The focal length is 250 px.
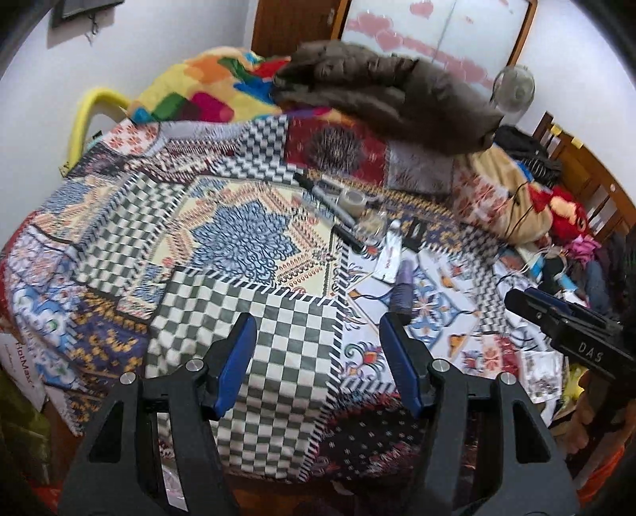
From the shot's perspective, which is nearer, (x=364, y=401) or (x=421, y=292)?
(x=364, y=401)

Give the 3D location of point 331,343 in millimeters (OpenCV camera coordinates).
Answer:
(13, 87, 232)

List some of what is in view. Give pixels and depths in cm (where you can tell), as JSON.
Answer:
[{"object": "brown jacket", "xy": [390, 87], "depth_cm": 38.8}, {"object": "white tube", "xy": [388, 254], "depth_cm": 31.2}, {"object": "crumpled clear wrapper", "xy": [371, 224]}, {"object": "wardrobe", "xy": [437, 35]}, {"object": "purple-grey bottle", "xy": [402, 289], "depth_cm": 26.0}, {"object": "patchwork bedspread", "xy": [238, 237], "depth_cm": 28.8}]

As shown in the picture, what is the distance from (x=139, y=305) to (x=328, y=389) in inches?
8.53

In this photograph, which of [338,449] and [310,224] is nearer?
[338,449]

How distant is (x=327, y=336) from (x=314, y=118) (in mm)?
400

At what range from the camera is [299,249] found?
11.52 inches

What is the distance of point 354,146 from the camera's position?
1.488ft

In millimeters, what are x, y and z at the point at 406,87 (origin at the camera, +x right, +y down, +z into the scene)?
(169, -326, 368)

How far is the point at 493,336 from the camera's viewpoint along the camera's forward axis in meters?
0.33

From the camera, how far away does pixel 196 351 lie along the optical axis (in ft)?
0.65

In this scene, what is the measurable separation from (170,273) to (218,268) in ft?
0.19

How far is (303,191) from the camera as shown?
35.6cm

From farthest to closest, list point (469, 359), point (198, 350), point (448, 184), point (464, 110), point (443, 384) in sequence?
1. point (448, 184)
2. point (464, 110)
3. point (469, 359)
4. point (198, 350)
5. point (443, 384)

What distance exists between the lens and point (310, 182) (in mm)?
358

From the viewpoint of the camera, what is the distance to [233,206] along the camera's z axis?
316 millimetres

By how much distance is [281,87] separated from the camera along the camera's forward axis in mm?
525

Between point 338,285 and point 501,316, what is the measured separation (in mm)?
370
